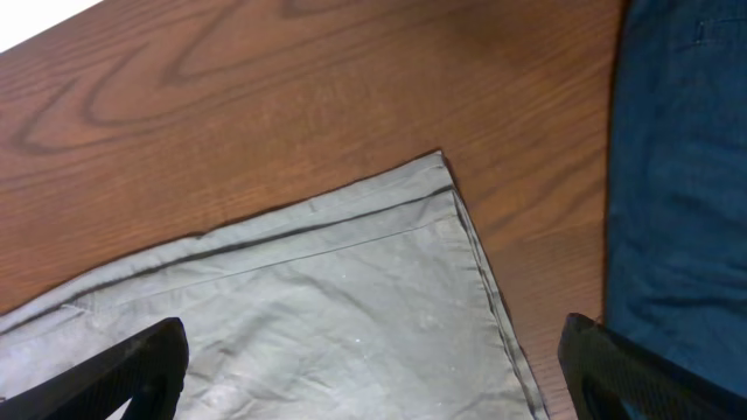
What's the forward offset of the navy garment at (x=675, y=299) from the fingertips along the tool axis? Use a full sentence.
The fingertips would come level with the navy garment at (x=675, y=299) after a forward move of 141 millimetres.
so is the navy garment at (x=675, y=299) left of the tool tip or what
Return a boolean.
false
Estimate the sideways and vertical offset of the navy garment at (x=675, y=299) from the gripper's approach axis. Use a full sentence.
The sideways and vertical offset from the gripper's axis to the navy garment at (x=675, y=299) is 212 millimetres to the right and 95 millimetres down.
